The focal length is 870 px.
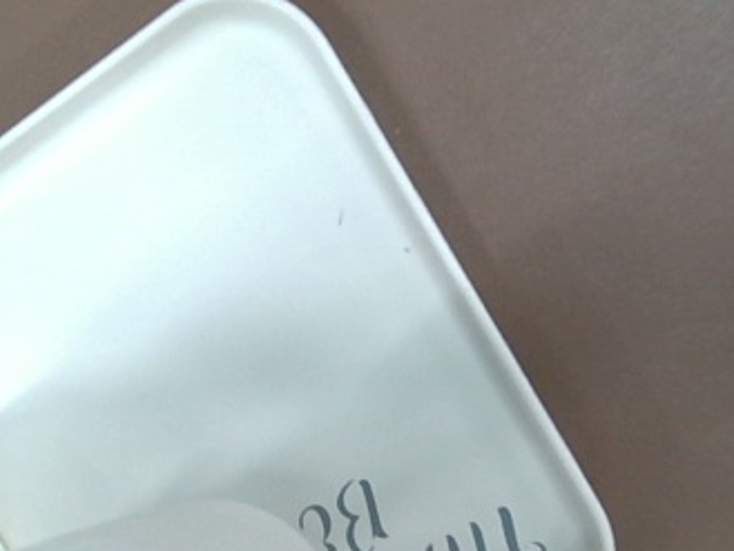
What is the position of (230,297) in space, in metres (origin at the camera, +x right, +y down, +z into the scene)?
(-0.043, 0.008, 0.276)

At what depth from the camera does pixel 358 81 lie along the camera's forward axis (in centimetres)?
26.5

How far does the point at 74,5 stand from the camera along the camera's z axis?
0.279 m

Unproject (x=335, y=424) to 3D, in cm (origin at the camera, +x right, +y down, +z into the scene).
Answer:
(-1.0, 4.8, 27.3)

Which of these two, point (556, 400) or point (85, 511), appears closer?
point (556, 400)

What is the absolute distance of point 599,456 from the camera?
261 mm

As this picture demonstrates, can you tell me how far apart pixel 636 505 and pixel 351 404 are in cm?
9.4

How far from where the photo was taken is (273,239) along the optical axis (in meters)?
0.271

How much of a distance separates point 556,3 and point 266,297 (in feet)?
0.399

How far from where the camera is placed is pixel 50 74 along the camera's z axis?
28.3 centimetres

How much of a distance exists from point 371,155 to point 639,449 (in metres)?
0.121

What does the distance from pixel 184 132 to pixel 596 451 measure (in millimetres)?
161

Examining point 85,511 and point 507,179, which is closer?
point 507,179

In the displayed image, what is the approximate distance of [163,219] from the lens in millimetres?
278

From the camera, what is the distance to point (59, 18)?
281 millimetres

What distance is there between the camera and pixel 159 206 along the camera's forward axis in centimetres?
27.7

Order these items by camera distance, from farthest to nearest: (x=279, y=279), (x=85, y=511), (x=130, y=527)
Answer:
(x=85, y=511)
(x=279, y=279)
(x=130, y=527)

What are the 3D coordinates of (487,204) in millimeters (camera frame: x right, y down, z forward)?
(36, -21, 261)

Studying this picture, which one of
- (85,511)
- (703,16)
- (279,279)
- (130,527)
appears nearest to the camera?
(130,527)

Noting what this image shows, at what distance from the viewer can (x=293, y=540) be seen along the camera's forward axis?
19.8 cm

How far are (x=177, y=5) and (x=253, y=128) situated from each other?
0.044 m

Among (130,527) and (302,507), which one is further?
(302,507)

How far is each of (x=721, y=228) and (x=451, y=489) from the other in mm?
112
